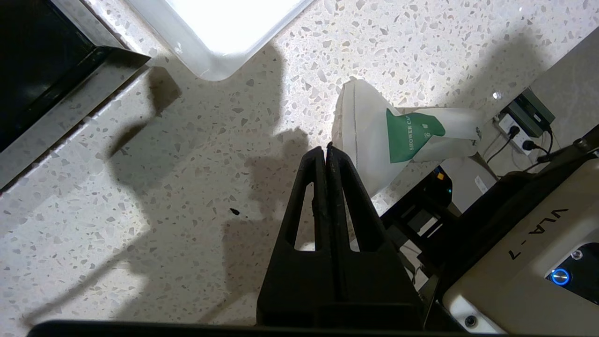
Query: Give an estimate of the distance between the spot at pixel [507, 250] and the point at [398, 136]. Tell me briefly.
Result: Roughly 7.9 inches.
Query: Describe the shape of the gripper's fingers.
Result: Long and tapered, narrowing to the tips
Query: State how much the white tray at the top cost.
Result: The photo can't show what the tray cost.
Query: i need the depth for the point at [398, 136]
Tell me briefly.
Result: Approximately 5.8 inches.
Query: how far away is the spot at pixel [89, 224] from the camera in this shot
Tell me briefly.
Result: Approximately 6.8 inches.
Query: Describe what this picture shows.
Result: A black robot gripper hovers over a speckled pale countertop with a white and green packet, part of a white tray, and part of another robot arm in view.
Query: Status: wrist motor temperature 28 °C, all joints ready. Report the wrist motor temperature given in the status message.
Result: 28 °C
